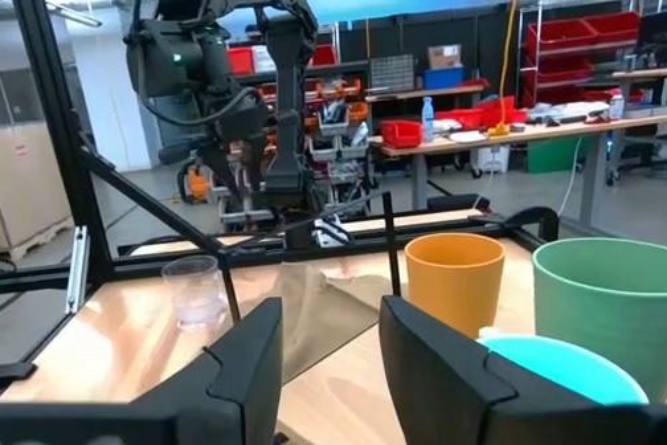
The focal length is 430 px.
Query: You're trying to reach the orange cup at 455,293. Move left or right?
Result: right
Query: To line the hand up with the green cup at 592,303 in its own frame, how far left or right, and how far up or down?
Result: right by 14.8 centimetres, down by 5.4 centimetres
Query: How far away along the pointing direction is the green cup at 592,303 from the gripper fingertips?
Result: about 10.2 centimetres
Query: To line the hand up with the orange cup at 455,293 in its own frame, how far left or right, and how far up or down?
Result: right by 11.4 centimetres, down by 9.4 centimetres
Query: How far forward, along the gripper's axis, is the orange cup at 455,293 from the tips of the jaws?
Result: about 19.1 centimetres
